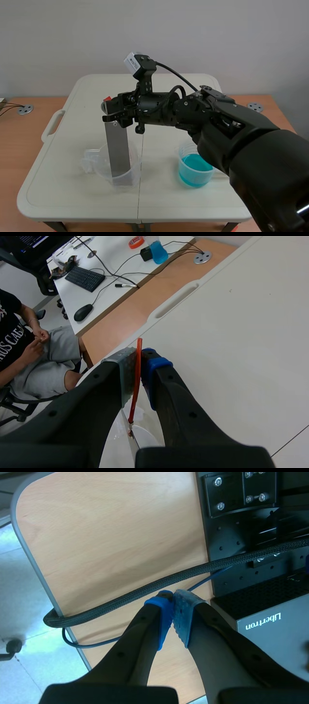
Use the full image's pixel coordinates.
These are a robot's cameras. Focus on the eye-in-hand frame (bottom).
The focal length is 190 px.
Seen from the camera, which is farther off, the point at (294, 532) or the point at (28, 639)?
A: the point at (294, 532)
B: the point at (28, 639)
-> B: the point at (28, 639)
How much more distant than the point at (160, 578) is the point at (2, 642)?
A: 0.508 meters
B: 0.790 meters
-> B: 0.790 meters
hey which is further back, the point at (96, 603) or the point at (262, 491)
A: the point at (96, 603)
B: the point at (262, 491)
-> A: the point at (96, 603)
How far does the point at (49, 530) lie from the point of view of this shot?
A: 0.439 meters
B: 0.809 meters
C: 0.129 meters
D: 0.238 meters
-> D: 0.238 meters
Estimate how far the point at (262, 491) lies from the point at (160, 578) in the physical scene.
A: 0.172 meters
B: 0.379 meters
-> A: 0.172 meters
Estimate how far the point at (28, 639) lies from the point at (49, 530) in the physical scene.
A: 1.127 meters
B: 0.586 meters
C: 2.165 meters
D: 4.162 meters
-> A: 1.127 meters
